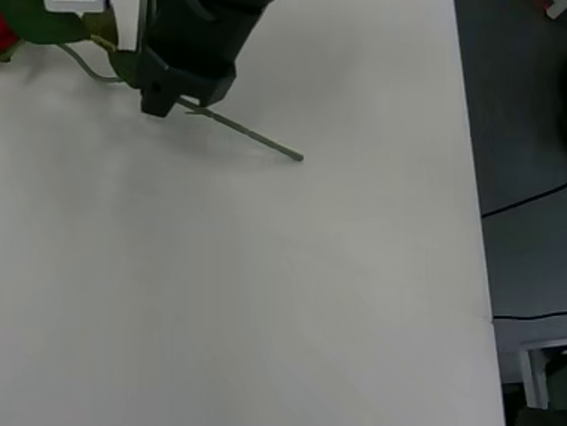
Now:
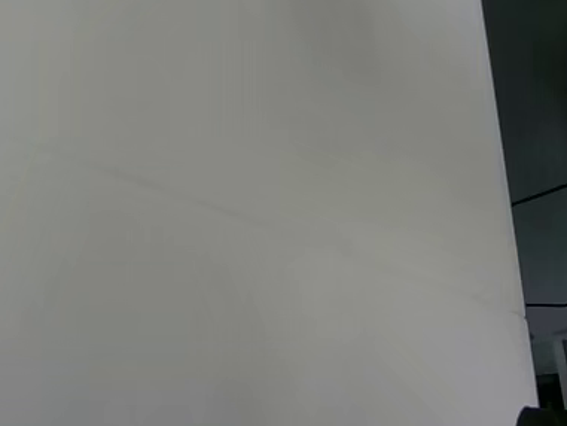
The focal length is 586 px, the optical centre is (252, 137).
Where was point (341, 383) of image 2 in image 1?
[313, 380]
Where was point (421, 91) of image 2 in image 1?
[397, 102]
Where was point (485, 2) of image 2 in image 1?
[461, 24]
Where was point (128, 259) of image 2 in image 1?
[107, 254]
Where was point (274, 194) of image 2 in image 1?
[252, 195]
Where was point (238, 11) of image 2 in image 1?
hidden
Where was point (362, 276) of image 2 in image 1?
[335, 277]
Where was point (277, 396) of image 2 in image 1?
[250, 391]
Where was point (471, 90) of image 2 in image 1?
[444, 103]
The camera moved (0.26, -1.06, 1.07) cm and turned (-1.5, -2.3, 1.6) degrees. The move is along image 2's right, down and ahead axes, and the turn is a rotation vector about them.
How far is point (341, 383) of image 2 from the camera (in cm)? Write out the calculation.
Same point in image 1: (313, 380)
Lens distortion: small
Corrected for the turn = (313, 380) rotated by (1.5, 2.3, -1.6) degrees = (343, 361)
Parallax in y = 361 - 383 = -22 px
Pixels from centre = 361 - 137 = 224 px
Depth = (focal length · move down - pixels from centre · move ahead) / parallax = (586 · (-1.06) - 224 · 1.07) / (-22) = (-621.16 - 239.68) / (-22) = -860.84 / (-22) = 39.1 cm
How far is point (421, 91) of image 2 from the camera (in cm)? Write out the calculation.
Same point in image 1: (397, 102)
Lens distortion: small
Corrected for the turn = (397, 102) rotated by (1.5, 2.3, -1.6) degrees = (421, 82)
Parallax in y = 82 - 91 = -9 px, too small to triangulate
Estimated depth ≈ 59.6 cm
